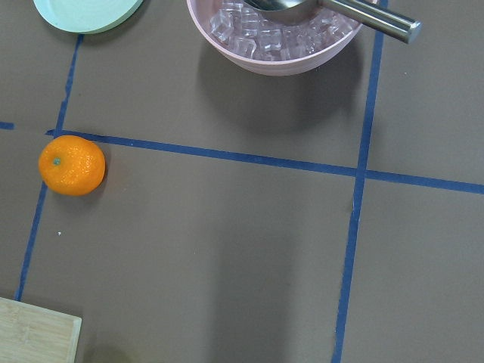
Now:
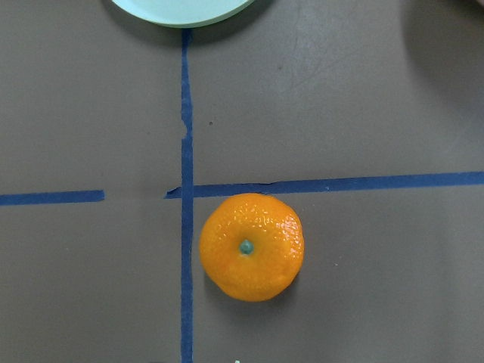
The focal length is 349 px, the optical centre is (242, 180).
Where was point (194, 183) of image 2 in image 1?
[62, 128]
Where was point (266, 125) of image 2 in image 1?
[109, 101]
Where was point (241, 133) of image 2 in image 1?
[95, 103]
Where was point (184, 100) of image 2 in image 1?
[69, 77]
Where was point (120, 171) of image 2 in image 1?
[25, 114]
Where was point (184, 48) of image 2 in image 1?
[76, 46]
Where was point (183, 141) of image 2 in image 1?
[62, 102]
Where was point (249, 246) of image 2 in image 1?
[57, 161]
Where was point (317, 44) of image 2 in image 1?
[150, 57]
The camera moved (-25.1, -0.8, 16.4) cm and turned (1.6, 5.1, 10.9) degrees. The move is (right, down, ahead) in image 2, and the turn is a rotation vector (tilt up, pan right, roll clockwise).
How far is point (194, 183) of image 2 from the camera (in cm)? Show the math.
Match in image 1: (62, 128)
Lens distortion: small
Without the rotation = (62, 128) rotated by (-1.6, -5.1, -10.9) degrees = (15, 175)
Disparity in x = 15 - 194 = -179 px
Pixels from centre = 15 - 242 = -227 px
Depth = (focal length * move right - pixels from centre * move ahead) / disparity = (349 * (-25.1) - (-227) * 16.4) / (-179) = (-8759.9 - (-3722.8)) / (-179) = -5037.1 / (-179) = 28.1 cm
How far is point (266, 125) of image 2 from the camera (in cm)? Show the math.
Match in image 1: (109, 101)
Lens distortion: small
Without the rotation = (109, 101) rotated by (-1.6, -5.1, -10.9) degrees = (61, 139)
Disparity in x = 61 - 266 = -205 px
Pixels from centre = 61 - 242 = -181 px
Depth = (focal length * move right - pixels from centre * move ahead) / disparity = (349 * (-25.1) - (-181) * 16.4) / (-205) = (-8759.9 - (-2968.4)) / (-205) = -5791.5 / (-205) = 28.3 cm
